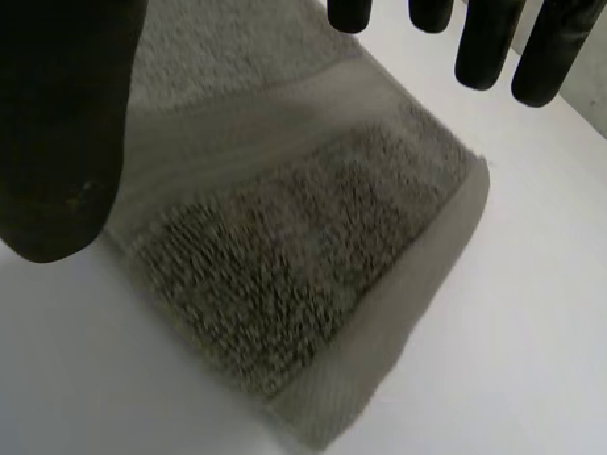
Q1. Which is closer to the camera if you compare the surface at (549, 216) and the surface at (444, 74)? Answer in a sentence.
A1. It's the surface at (549, 216).

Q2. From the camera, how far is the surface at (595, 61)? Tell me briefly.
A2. Around 55.0 centimeters.

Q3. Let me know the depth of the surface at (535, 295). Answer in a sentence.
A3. It's 25.7 centimeters away.

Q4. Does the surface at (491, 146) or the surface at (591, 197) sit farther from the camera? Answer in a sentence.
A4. The surface at (591, 197) is further.

